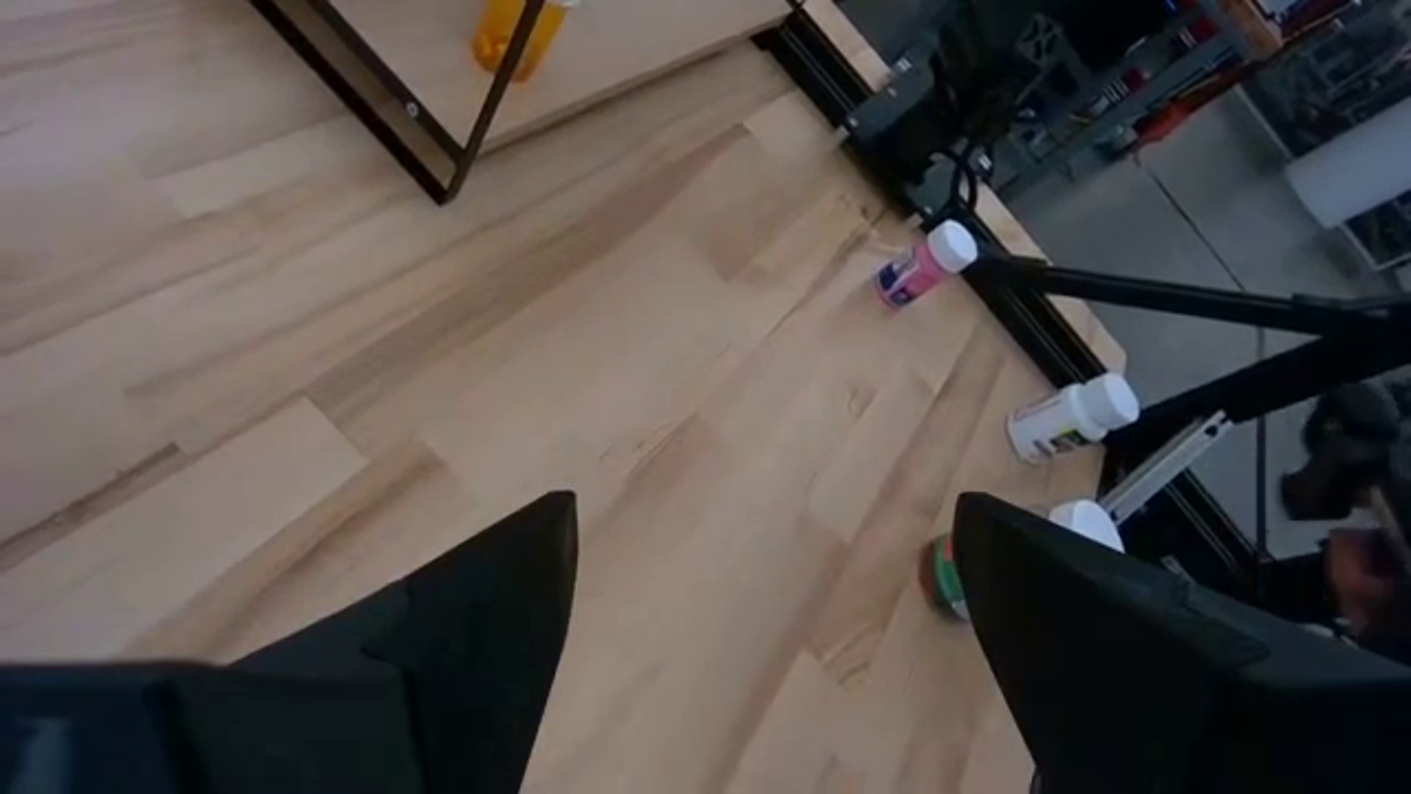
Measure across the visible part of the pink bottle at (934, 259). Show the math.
Real span: about 8.5 cm
Endpoints: (882, 298), (969, 234)
Span in the image = sqrt((969 - 882)^2 + (298 - 234)^2) = 108 px
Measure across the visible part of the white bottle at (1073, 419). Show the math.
Real span: about 4.9 cm
Endpoints: (1060, 390), (1085, 444)
Span in the image = sqrt((1085 - 1060)^2 + (444 - 390)^2) = 60 px
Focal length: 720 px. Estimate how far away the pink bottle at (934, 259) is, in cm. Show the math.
Depth = focal length * real span / span in the image = 720 * 8.5 / 108 = 56.7 cm
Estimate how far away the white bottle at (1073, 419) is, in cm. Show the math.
Depth = focal length * real span / span in the image = 720 * 4.9 / 60 = 58.8 cm
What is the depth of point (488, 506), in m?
0.347
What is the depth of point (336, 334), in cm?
33.9
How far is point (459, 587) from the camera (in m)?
0.072
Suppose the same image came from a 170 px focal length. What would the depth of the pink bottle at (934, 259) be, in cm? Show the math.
Depth = focal length * real span / span in the image = 170 * 8.5 / 108 = 13.4 cm
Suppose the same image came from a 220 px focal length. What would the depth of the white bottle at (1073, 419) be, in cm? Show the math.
Depth = focal length * real span / span in the image = 220 * 4.9 / 60 = 18.0 cm
